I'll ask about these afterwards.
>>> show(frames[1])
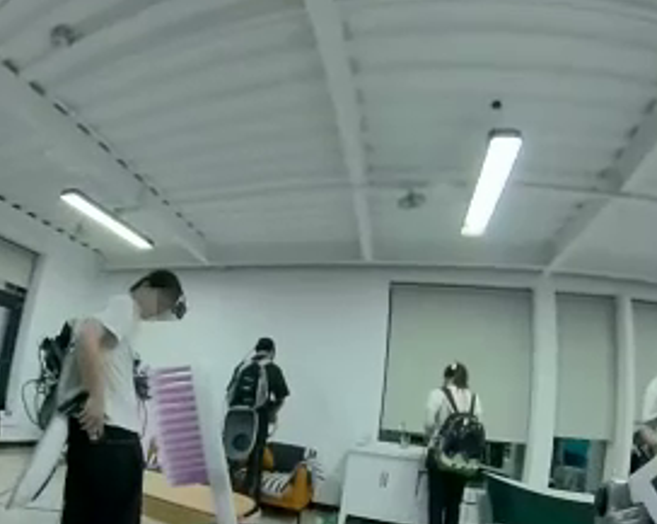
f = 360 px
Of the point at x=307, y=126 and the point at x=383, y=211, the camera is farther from the point at x=383, y=211.
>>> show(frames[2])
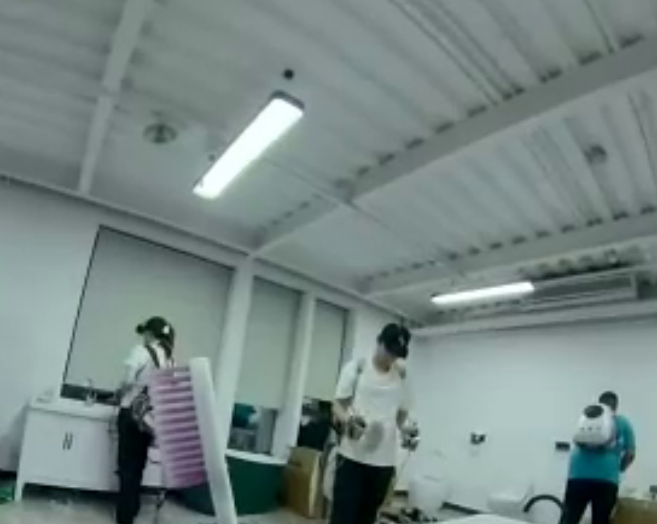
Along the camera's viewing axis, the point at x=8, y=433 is 6.5 feet out.
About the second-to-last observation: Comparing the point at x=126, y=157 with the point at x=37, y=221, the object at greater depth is the point at x=37, y=221.
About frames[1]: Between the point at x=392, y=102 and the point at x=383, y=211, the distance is 4.3 feet.
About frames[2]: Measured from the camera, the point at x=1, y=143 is 7.6 feet away.
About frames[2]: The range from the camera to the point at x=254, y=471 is 9.6 feet.
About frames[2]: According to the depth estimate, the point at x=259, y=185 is 10.2 feet from the camera.
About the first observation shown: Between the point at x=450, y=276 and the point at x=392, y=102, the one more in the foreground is the point at x=392, y=102.
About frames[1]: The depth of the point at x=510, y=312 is 12.8 feet.
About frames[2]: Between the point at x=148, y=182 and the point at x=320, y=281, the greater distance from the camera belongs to the point at x=320, y=281.
